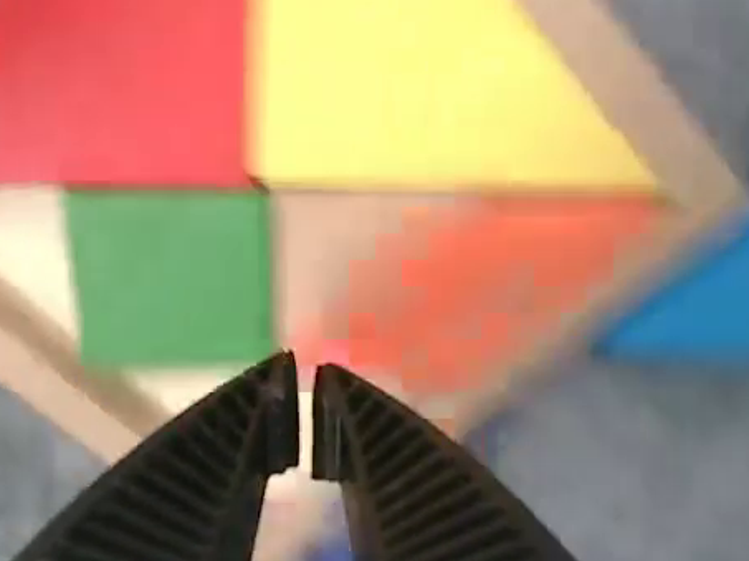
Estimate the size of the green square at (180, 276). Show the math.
Real span: about 3.4 cm
Endpoints: (76, 280), (269, 273)
Apparent span = sqrt((269 - 76)^2 + (280 - 273)^2) = 193 px
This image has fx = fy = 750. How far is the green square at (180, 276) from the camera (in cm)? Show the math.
Distance from the camera = focal length * real span / apparent span = 750 * 3.4 / 193 = 13.2 cm
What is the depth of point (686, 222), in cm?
13.1
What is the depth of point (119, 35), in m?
0.120
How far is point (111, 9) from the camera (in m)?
0.120
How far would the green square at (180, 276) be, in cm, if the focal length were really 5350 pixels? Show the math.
Distance from the camera = focal length * real span / apparent span = 5350 * 3.4 / 193 = 94.2 cm
